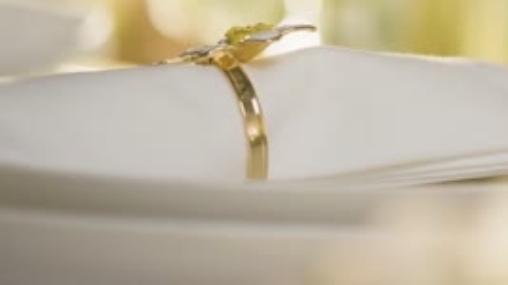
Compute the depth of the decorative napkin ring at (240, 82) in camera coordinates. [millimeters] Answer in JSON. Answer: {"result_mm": 592}
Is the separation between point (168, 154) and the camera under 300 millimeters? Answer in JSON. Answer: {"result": false}
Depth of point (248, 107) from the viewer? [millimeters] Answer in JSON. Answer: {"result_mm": 586}
